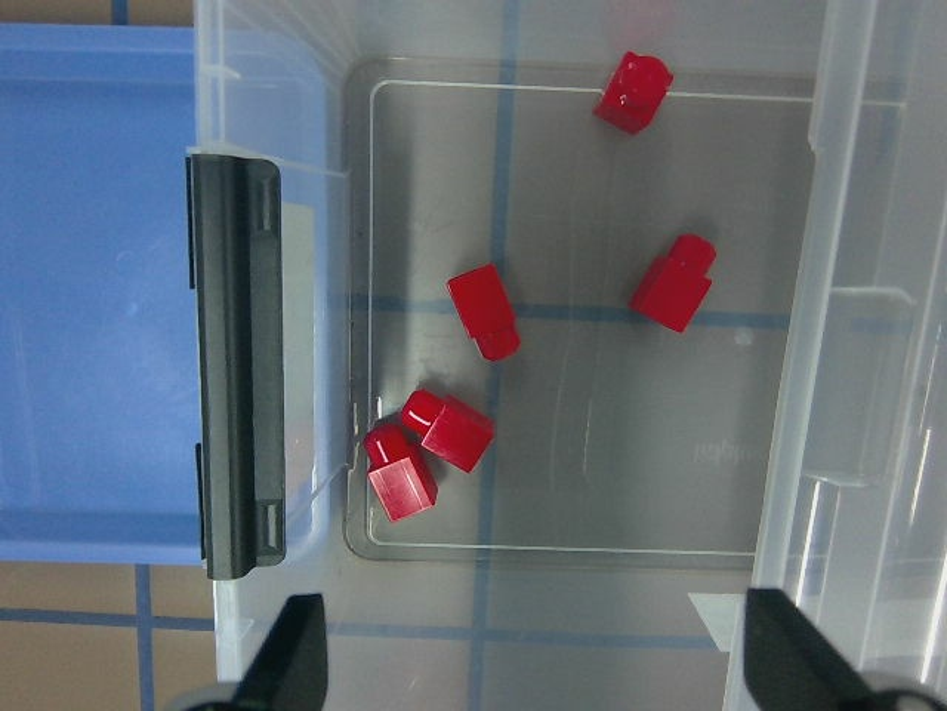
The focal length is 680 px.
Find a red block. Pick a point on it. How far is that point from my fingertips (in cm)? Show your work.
Where the fingertips would meet: at (530, 603), depth ≈ 16.0 cm
Red block: at (455, 430), depth ≈ 42.1 cm
Ahead = object depth − fingertip depth = 42.1 − 16.0 = 26.1 cm
Right of the fingertips ≈ -2.7 cm
Down from the fingertips ≈ -1.2 cm
Straight-line distance = √(ahead² + right² + down²) = √(26.1² + (-2.7)² + (-1.2)²) = 26.3 cm
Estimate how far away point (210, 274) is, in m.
0.231
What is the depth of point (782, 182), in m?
0.420
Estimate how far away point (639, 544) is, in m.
0.457
